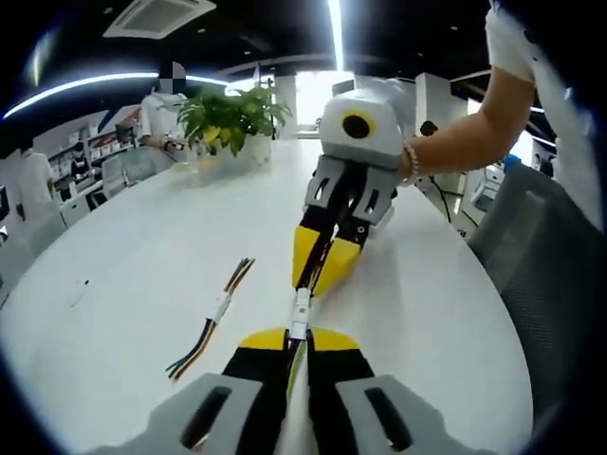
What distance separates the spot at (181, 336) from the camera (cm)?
13.9 centimetres

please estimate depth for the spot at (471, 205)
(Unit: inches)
78.2 inches

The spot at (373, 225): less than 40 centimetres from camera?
yes

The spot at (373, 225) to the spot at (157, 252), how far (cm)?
29.4 centimetres

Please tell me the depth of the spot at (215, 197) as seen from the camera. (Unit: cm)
42.9 centimetres

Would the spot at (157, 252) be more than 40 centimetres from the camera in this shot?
no

